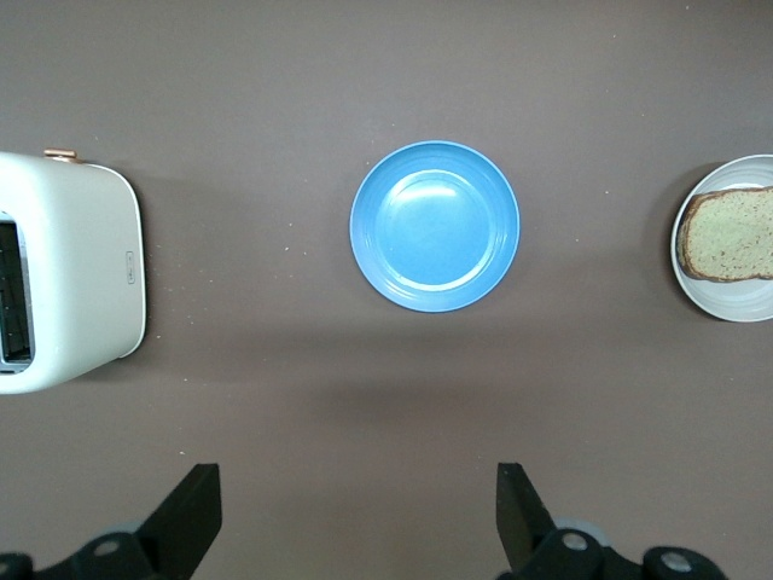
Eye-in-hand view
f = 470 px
**Question:** What is the projected distance from the fingertips to the blue plate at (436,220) along the approach direction (centimetres)?
**Answer:** 41.3 cm.

**Question:** For this frame, decide whether the end effector is aligned with the blue plate to within 5 cm.
**Answer:** No.

